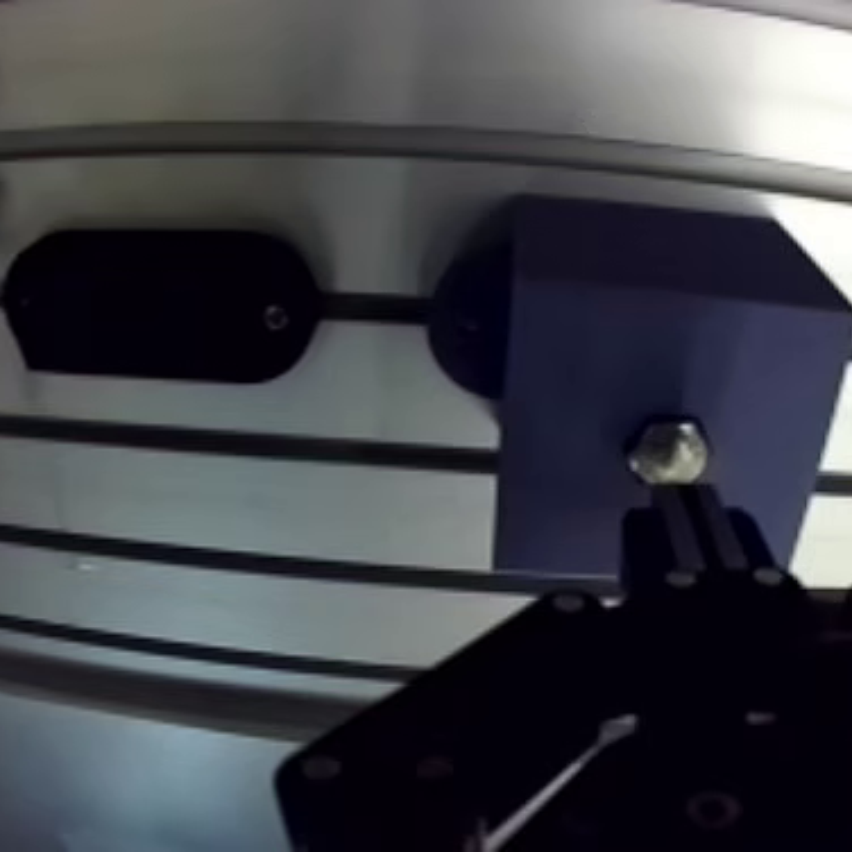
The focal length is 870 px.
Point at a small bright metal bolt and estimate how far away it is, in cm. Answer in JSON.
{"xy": [669, 452], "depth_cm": 18.8}
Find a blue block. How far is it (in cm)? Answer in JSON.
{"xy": [680, 318], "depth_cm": 17.7}
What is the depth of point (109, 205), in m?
0.23
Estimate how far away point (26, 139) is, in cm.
22.4
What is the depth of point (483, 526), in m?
0.29
